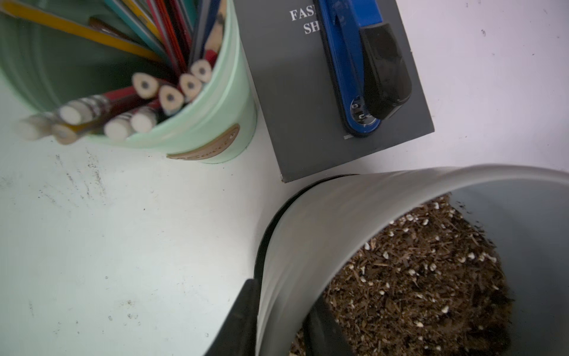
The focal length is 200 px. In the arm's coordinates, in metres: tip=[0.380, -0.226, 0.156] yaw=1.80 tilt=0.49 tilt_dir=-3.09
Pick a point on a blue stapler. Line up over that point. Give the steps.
Blue stapler: at (363, 76)
Spot straight below the gripper: (281, 289)
Offset right in the picture ≈ 0.078 m
Offset up in the picture ≈ 0.131 m
Picture right, in the arm's axes = (cos(yaw), sin(yaw)) = (cos(1.80), sin(1.80)) = (-0.227, 0.974)
Picture up, in the arm's axes = (-sin(yaw), cos(yaw)) = (-0.974, -0.227)
Move = offset right * picture right + offset up * picture up = 0.078 * (-0.227, 0.974) + 0.131 * (-0.974, -0.227) = (-0.145, 0.046) m
Goal = tip + move = (0.380, -0.226) + (-0.145, 0.046) = (0.235, -0.180) m
Distance to move = sqrt((-0.145)^2 + 0.046^2) = 0.152 m
Lined up to begin with (within 0.02 m)? 0.152 >= 0.02, so no
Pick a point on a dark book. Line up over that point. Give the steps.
Dark book: at (292, 108)
Spot straight below the gripper: (281, 289)
Offset right in the picture ≈ 0.021 m
Offset up in the picture ≈ 0.115 m
Picture right, in the arm's axes = (cos(yaw), sin(yaw)) = (cos(1.80), sin(1.80)) = (-0.227, 0.974)
Picture up, in the arm's axes = (-sin(yaw), cos(yaw)) = (-0.974, -0.227)
Move = offset right * picture right + offset up * picture up = 0.021 * (-0.227, 0.974) + 0.115 * (-0.974, -0.227) = (-0.117, -0.006) m
Goal = tip + move = (0.380, -0.226) + (-0.117, -0.006) = (0.263, -0.232) m
Distance to move = sqrt((-0.117)^2 + (-0.006)^2) = 0.117 m
Lined up to begin with (within 0.02 m)? 0.117 >= 0.02, so no
